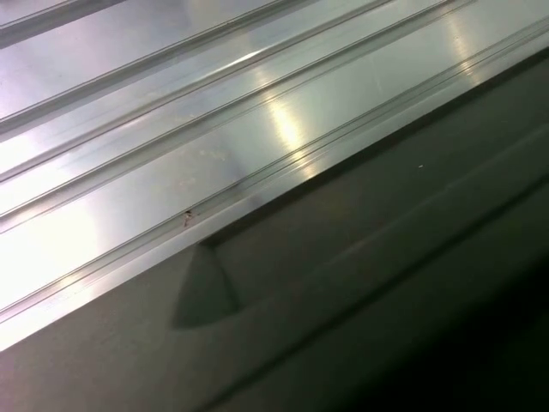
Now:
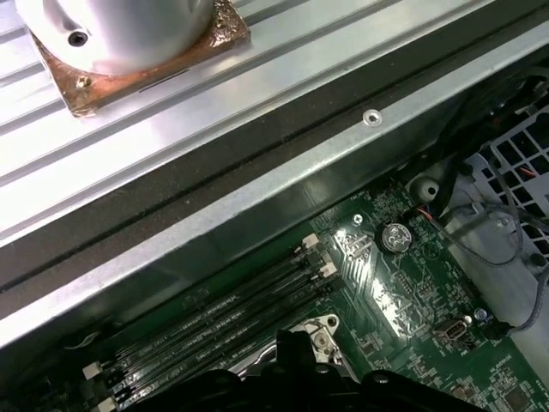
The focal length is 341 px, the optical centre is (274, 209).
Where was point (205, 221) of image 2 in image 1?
moved
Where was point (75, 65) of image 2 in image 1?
out of view
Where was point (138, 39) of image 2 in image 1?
out of view
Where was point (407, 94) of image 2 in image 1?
moved
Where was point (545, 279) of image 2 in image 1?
out of view
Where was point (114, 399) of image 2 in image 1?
out of view
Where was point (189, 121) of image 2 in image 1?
[153, 30]
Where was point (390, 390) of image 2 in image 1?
on the gripper
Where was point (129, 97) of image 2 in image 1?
out of view
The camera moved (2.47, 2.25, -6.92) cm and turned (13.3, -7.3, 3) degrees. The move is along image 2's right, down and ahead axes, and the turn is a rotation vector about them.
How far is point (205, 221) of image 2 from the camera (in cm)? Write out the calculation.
In image 1: it moved, so can't triangulate
Estimated depth ≈ 7.6 cm
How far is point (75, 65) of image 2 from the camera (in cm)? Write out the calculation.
In image 1: out of view, so can't triangulate
Estimated depth ≈ 25.9 cm
